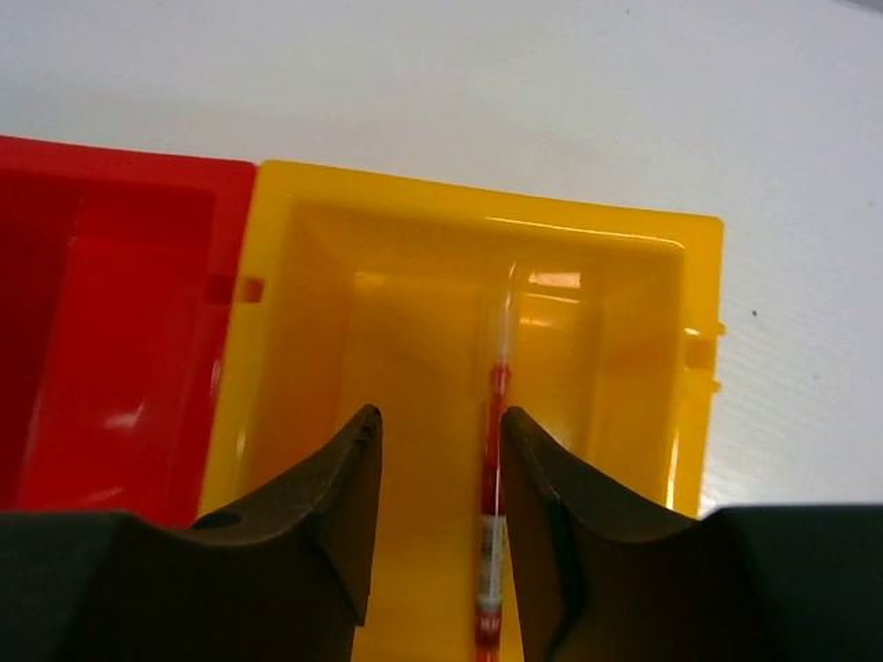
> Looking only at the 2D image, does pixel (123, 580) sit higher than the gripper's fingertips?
No.
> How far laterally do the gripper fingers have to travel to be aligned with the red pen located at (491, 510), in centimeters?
For the fingers to line up with the red pen located at (491, 510), the hand should shift 1.7 centimetres right.
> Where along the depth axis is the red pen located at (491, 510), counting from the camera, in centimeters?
The depth of the red pen located at (491, 510) is 19.1 centimetres.
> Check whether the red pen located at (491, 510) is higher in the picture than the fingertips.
No.
